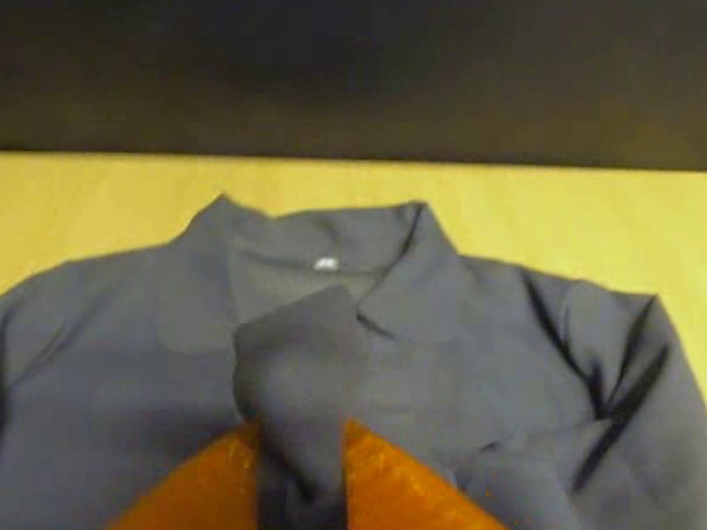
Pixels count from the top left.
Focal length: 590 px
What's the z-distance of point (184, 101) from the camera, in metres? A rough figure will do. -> 0.44 m
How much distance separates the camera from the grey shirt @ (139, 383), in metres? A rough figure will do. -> 0.32 m
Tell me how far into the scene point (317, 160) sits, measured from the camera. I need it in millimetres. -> 519 mm
